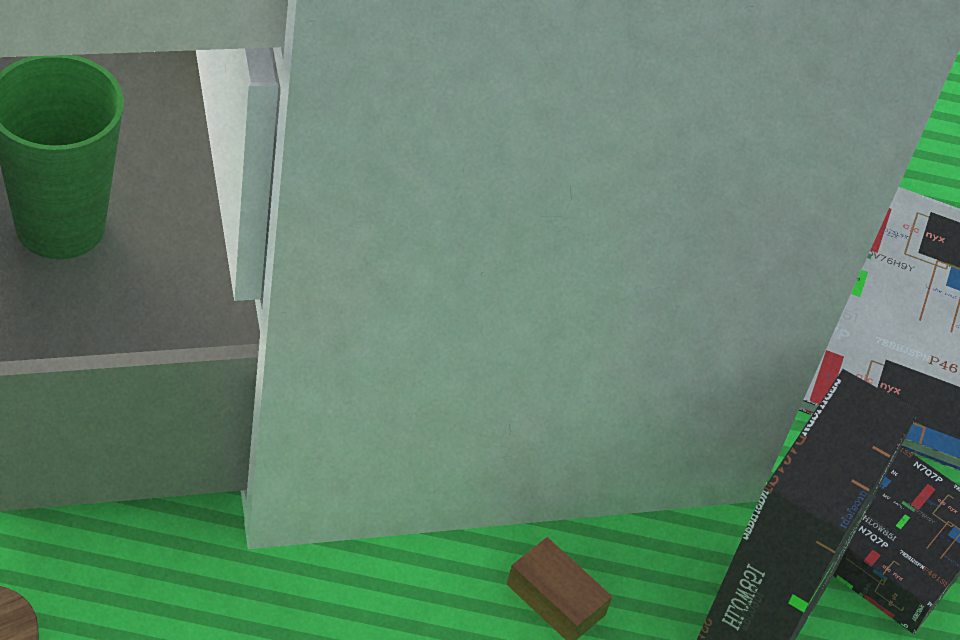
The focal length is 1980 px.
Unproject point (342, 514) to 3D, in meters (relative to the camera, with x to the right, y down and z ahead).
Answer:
(-0.070, 0.099, 1.007)

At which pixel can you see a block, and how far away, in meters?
(559, 590), 1.003 meters

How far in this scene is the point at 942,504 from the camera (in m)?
1.059

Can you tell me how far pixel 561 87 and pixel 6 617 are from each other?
1.259 feet

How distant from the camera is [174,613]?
0.986m

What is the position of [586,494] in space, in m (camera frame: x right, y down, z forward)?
(0.056, 0.092, 1.038)

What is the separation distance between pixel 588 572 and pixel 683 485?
0.228 ft

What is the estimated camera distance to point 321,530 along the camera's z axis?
101.5cm

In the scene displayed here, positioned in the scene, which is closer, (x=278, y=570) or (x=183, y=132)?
(x=278, y=570)

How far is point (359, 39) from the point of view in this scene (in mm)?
746

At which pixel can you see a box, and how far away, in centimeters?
[809,513], 87.9 centimeters

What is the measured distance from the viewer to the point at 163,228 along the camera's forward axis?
43.97 inches

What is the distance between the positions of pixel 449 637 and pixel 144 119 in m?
0.373

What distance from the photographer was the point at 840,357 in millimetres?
1138

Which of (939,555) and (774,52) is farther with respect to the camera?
(939,555)

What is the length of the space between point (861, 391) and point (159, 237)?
0.413m

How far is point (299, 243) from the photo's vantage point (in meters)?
0.833

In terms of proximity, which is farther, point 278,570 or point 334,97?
point 278,570

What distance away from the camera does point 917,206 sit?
1.223m
